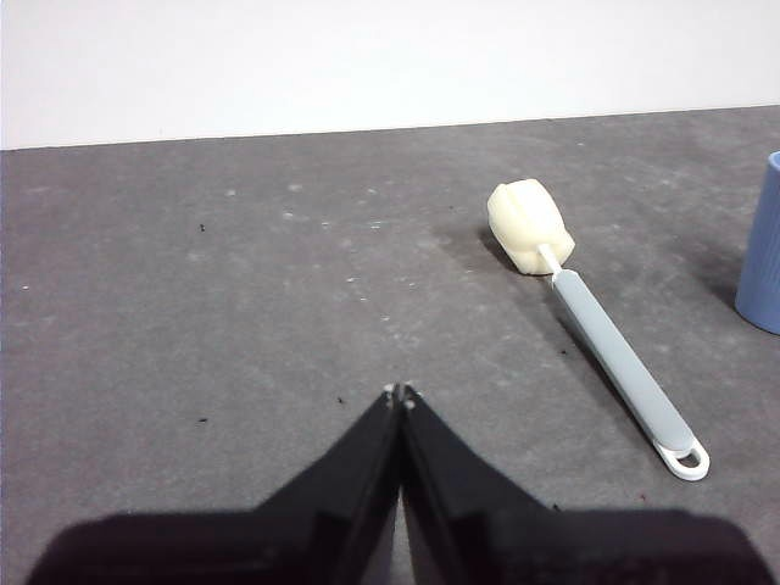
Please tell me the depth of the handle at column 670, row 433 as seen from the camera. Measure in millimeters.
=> I'd say 276 mm.
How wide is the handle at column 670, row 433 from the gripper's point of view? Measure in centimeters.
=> The handle at column 670, row 433: about 2 cm.
